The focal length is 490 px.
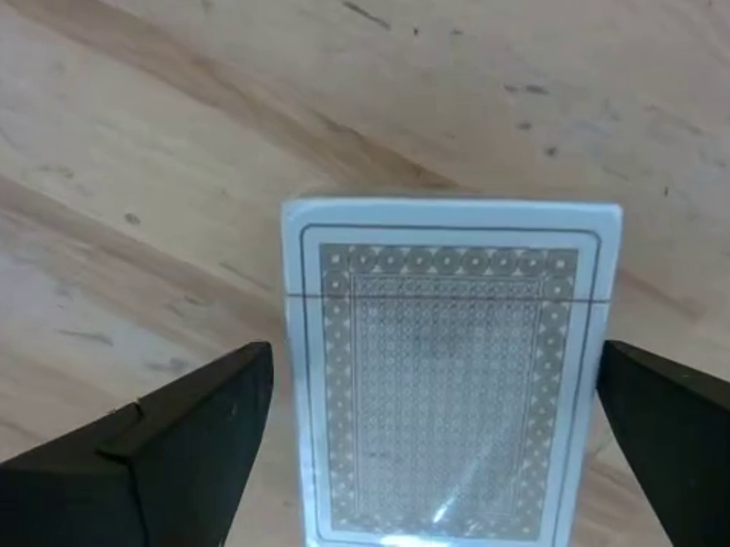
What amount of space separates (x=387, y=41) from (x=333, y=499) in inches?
4.08

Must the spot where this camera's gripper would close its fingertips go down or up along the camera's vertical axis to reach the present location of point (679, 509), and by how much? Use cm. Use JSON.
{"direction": "down", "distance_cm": 2.0}

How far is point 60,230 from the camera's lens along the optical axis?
0.408 ft

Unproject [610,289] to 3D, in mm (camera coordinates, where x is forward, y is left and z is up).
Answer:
(96, -49, -3)

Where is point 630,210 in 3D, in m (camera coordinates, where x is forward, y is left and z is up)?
(0.110, -0.061, 0.014)

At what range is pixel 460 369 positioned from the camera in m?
0.103

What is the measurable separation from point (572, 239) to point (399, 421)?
0.174 feet

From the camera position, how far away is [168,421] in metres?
0.069

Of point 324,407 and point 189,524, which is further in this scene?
point 324,407

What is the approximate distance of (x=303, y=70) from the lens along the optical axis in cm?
10.8

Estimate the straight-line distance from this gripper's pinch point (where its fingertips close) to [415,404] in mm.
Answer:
10

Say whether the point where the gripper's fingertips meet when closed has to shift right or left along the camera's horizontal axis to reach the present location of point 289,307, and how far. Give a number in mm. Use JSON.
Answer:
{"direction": "left", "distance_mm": 31}

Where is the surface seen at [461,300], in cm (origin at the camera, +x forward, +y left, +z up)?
(9.9, -2.0, -0.5)

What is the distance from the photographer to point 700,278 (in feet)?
0.371

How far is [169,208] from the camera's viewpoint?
0.120 metres

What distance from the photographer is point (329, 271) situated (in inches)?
3.90

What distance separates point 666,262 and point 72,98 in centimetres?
14.3

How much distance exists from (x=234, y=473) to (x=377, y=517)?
4.5 cm

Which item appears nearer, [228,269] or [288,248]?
[288,248]

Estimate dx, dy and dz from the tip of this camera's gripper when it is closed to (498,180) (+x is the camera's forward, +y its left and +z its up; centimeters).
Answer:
(0.2, -1.5, 4.1)

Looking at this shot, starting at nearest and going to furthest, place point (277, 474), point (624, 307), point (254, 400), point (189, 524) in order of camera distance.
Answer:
point (189, 524) → point (254, 400) → point (624, 307) → point (277, 474)

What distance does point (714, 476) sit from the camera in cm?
7.0

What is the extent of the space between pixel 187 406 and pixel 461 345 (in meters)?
0.054

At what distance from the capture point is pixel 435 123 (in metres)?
0.108

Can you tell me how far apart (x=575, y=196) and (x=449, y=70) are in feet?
0.131

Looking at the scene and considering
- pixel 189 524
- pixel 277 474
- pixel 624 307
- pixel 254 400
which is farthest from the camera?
pixel 277 474
